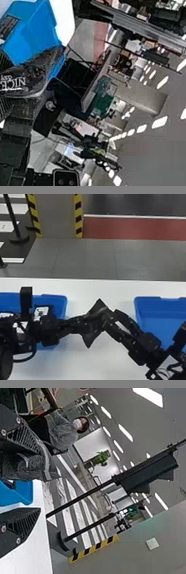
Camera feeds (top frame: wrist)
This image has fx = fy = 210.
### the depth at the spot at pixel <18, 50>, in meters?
approx. 0.57 meters

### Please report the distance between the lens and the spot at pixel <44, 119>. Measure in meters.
approx. 3.24 meters

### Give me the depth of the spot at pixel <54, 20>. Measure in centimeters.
approx. 49 centimeters

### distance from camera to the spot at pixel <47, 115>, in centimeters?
approx. 325 centimeters

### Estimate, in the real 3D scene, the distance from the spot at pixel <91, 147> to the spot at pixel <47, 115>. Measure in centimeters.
approx. 98 centimeters

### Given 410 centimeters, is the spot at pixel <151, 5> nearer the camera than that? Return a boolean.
true

